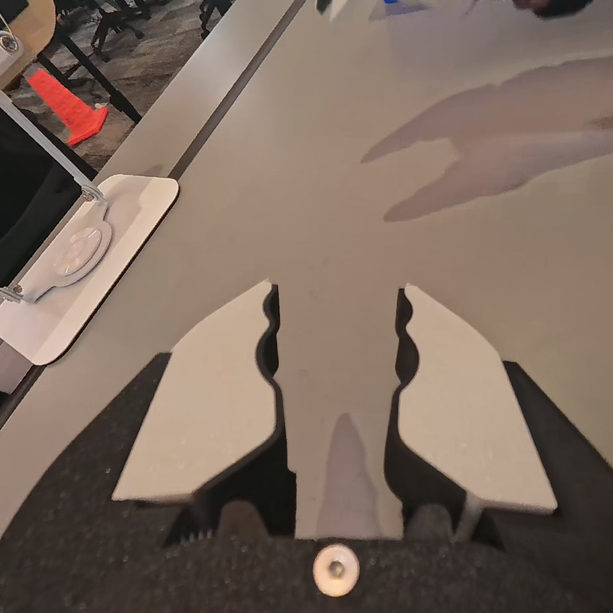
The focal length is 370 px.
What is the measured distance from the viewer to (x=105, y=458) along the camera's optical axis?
0.070m

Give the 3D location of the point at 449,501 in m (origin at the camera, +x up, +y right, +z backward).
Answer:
(-0.034, 0.026, -0.062)

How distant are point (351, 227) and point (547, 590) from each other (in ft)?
0.817

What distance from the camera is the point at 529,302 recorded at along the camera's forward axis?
18.9cm

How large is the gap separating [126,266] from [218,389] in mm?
340

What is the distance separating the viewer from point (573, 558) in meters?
0.050

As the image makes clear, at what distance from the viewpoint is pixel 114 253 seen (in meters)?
0.402

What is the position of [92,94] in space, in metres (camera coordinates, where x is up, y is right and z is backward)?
(1.828, -1.815, -3.448)

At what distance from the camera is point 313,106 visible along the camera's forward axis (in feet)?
1.243

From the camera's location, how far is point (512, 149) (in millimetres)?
242

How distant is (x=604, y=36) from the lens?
253 mm

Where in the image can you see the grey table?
[520,352]

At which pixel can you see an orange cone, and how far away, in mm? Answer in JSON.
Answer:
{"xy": [66, 108], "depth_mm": 2851}

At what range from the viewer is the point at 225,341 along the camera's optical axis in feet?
0.321

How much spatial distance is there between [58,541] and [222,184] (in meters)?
0.363

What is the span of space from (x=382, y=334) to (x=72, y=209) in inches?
18.48
